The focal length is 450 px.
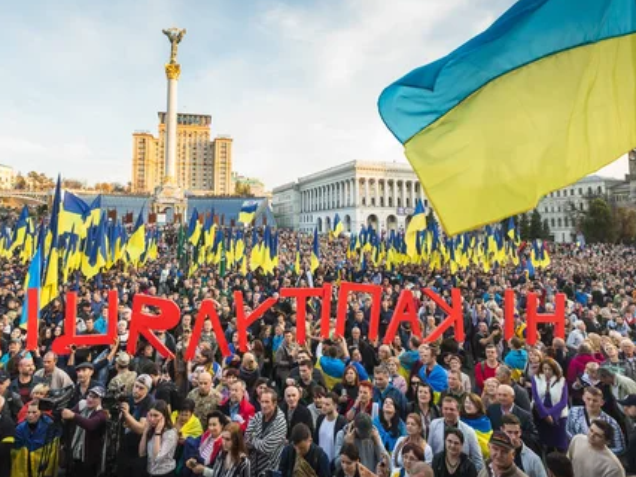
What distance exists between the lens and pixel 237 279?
53.9ft

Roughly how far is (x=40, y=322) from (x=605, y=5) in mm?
8777

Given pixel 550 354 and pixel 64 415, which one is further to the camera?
pixel 550 354

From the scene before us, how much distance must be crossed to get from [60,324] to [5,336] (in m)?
1.51

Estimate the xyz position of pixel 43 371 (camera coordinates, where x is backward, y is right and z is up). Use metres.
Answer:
(-5.04, -3.27, -1.59)

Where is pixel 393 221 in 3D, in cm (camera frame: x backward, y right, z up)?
(-8156, 1321, 300)

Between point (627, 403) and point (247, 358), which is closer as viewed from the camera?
point (627, 403)

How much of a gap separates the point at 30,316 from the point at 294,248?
81.5 ft

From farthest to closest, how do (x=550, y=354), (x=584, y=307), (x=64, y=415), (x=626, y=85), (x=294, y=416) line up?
(x=584, y=307) → (x=550, y=354) → (x=294, y=416) → (x=64, y=415) → (x=626, y=85)

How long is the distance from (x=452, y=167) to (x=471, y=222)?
0.40 m

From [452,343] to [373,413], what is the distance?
10.3ft

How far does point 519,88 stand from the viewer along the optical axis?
10.4 feet

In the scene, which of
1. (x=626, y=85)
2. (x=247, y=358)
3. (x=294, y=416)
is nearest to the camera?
(x=626, y=85)

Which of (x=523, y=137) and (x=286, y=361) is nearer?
(x=523, y=137)

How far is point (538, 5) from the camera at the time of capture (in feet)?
10.4

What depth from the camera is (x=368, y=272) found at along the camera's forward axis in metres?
21.9

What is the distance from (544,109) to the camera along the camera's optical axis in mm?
3129

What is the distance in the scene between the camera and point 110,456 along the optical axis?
161 inches

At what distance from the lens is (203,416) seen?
14.8 ft

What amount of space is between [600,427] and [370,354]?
425 centimetres

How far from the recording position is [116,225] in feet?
52.9

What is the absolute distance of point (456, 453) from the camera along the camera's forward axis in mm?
3378

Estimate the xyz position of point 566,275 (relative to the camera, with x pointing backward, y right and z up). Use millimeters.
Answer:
(-22253, 11493, -1715)
